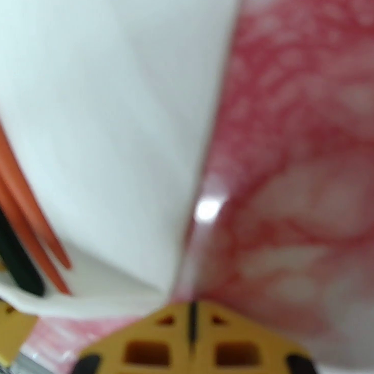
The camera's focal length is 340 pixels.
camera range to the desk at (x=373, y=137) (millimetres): 55
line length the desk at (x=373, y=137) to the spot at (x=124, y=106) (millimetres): 55
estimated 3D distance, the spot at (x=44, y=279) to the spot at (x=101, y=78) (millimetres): 103
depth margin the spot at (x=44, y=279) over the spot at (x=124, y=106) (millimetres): 62
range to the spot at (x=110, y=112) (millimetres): 81
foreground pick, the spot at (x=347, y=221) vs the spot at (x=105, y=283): spot at (x=347, y=221)
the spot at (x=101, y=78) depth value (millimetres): 78
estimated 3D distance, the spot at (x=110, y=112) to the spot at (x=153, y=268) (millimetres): 47
